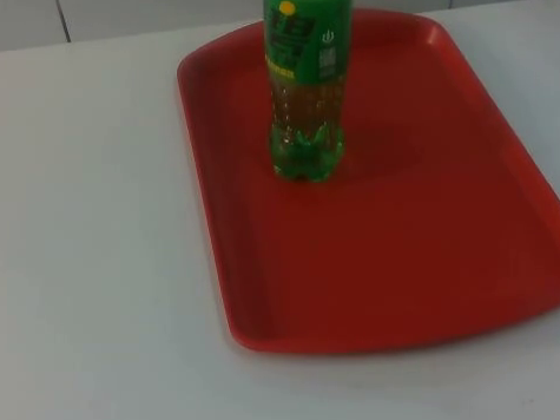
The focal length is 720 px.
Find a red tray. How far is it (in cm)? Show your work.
Location: (436, 238)
Endpoints: (206, 212), (522, 147)
Apparent span = √((522 − 206)² + (212 − 147)²) = 323 px
Actual span ≈ 25.6 cm
Distance from the camera = focal length × actual span ÷ apparent span = 720 × 25.6 ÷ 323 = 57.1 cm
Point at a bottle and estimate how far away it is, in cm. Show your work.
Location: (308, 26)
Endpoints: (271, 87), (343, 87)
Apparent span = 343 − 271 = 72 px
Actual span ≈ 5.1 cm
Distance from the camera = focal length × actual span ÷ apparent span = 720 × 5.1 ÷ 72 = 51.0 cm
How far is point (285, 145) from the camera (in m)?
0.556
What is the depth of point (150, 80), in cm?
67.6
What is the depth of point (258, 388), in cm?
45.8
